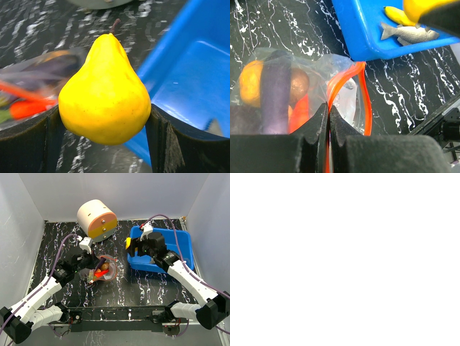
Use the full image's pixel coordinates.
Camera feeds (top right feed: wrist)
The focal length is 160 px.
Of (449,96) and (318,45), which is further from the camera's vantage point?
(449,96)

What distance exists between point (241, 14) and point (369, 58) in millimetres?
301

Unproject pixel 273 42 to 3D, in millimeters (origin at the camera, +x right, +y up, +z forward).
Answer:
(-160, 99, 338)

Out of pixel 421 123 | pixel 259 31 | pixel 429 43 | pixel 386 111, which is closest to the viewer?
pixel 259 31

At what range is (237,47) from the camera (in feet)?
0.992

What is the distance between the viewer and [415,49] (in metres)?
0.342

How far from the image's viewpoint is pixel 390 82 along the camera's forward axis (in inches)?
18.13

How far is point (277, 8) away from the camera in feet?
1.171

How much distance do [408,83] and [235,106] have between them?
457 millimetres

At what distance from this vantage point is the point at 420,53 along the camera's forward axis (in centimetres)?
54.2

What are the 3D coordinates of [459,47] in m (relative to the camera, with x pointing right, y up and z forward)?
(0.430, 0.147, 0.622)

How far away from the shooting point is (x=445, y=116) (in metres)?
0.524

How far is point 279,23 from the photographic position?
0.353 meters

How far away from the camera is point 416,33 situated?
49.2 cm

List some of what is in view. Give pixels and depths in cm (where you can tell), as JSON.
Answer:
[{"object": "grey toy fish", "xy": [409, 34], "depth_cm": 48.7}, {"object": "red-orange zipper", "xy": [343, 78]}, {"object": "purple eggplant", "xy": [275, 90]}]

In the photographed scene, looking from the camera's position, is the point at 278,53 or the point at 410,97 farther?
the point at 410,97

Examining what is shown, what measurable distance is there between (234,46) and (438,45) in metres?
0.456

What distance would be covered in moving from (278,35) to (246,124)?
0.669 feet
